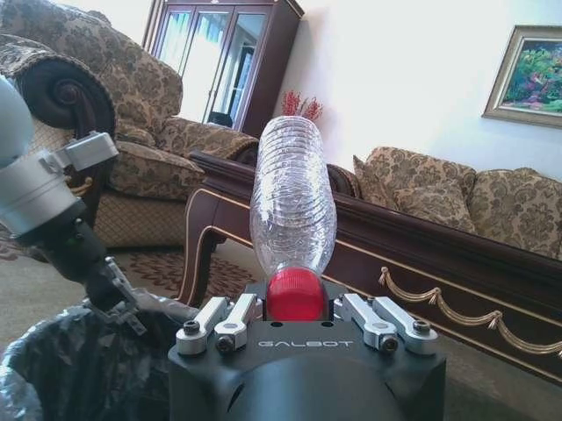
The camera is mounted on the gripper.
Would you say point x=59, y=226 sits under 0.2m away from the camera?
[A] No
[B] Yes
[A] No
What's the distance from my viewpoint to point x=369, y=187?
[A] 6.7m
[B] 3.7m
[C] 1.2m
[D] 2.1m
[D] 2.1m
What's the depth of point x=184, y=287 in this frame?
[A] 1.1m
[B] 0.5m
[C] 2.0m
[A] 1.1m
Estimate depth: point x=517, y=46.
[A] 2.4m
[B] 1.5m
[A] 2.4m
